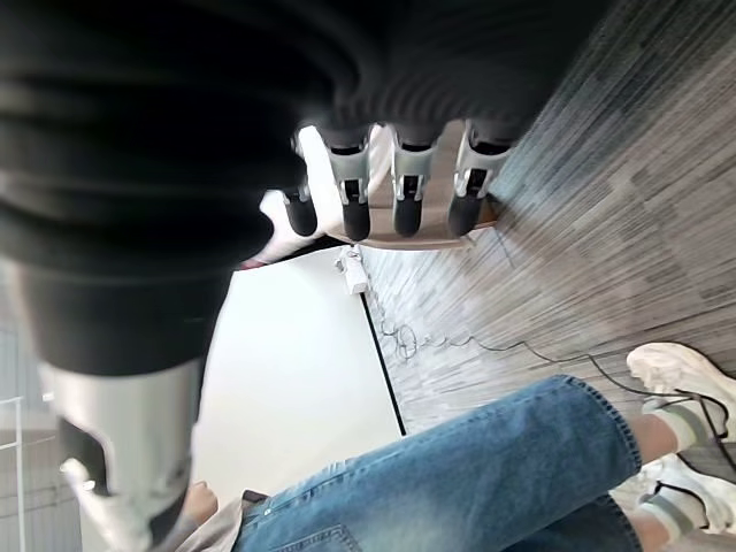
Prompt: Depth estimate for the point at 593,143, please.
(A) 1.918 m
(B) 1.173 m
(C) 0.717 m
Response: (C)

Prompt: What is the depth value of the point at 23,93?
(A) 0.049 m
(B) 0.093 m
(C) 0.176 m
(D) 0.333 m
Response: (A)

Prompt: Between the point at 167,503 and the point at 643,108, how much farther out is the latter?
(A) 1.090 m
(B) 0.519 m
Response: (B)

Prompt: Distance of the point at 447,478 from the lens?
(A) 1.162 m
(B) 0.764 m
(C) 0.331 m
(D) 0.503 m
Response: (D)

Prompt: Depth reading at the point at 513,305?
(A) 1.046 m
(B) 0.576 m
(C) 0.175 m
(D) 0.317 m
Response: (A)

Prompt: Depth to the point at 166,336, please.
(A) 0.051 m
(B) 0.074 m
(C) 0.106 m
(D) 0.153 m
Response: (B)

